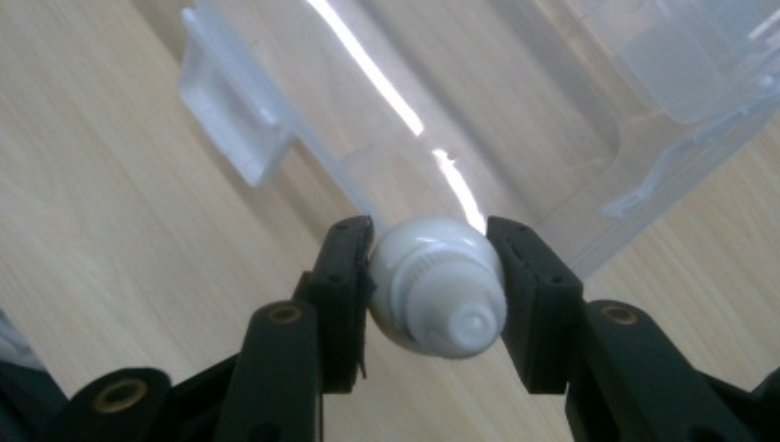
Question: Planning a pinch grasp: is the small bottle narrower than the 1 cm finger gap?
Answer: no

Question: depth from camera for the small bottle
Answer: Roughly 7.7 cm.

